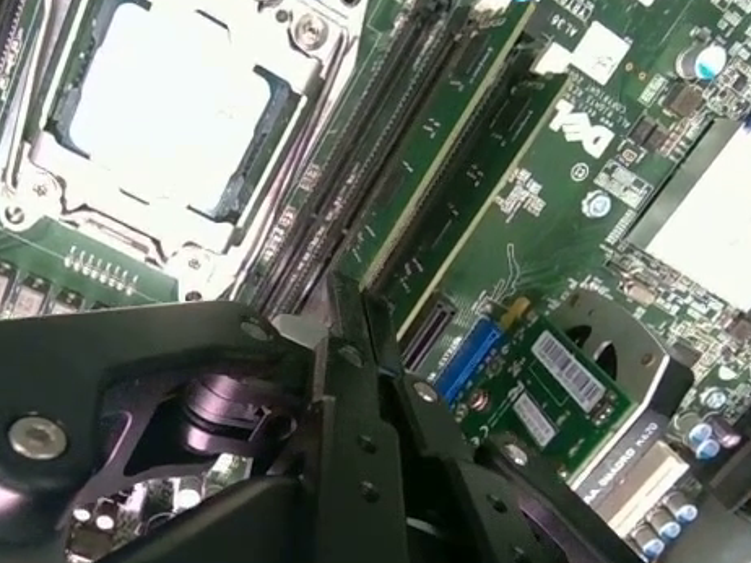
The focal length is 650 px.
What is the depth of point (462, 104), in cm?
16.0
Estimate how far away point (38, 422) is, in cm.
7.4
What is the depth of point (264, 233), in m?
0.189
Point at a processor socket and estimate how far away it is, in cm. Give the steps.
Location: (187, 91)
Edges: (51, 47), (309, 151)
Apparent span = √((309 - 51)² + (151 - 47)²) = 278 px
True span ≈ 7.1 cm
Distance = focal length × true span / apparent span = 650 × 7.1 / 278 = 16.6 cm
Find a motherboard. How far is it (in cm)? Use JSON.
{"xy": [563, 161], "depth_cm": 18.6}
